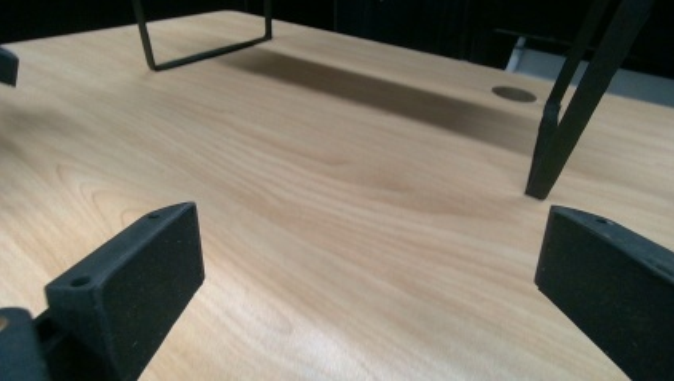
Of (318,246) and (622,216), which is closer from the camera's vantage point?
(318,246)

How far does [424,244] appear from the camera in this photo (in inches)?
7.57

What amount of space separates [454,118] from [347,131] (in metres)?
0.113

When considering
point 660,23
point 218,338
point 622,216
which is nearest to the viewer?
point 218,338

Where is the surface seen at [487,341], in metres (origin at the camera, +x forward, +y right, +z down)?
(0.149, 0.065, 0.065)

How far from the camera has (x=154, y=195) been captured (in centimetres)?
20.6

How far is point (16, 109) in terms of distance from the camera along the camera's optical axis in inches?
10.68

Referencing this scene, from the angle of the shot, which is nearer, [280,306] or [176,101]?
[280,306]

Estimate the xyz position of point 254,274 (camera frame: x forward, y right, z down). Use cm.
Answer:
(16.6, -3.9, 4.1)

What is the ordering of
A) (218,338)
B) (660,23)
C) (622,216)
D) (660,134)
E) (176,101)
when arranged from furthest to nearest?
(660,23)
(660,134)
(176,101)
(622,216)
(218,338)

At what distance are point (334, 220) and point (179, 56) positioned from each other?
1.047 feet

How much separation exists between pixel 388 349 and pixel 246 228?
96 mm

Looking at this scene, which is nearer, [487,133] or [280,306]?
[280,306]

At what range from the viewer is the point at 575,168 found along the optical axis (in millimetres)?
275

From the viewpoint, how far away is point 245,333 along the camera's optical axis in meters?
0.142

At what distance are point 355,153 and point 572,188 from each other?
0.160 meters

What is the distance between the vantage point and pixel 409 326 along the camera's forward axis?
0.497 feet

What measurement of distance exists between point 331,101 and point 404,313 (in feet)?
0.760

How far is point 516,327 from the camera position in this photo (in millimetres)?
156

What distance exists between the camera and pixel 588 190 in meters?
0.252

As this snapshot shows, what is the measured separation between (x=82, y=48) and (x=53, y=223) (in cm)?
31.3

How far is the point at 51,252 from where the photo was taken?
16.6 cm

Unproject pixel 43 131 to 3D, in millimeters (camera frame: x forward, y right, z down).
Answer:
(250, -213, -43)
